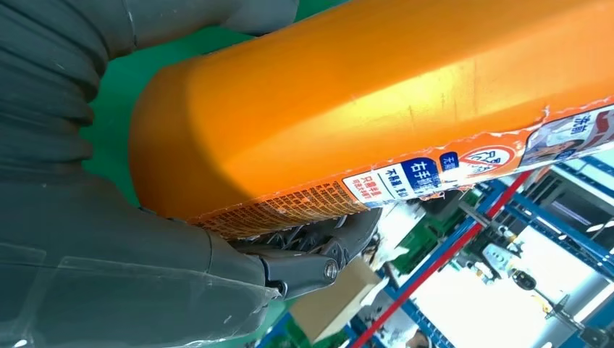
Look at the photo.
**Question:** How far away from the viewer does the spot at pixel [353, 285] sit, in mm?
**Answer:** 778 millimetres, roughly.

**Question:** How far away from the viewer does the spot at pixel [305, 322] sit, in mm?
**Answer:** 786 millimetres, roughly.

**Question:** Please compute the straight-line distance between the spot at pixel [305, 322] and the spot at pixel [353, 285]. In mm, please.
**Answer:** That's roughly 155 millimetres.

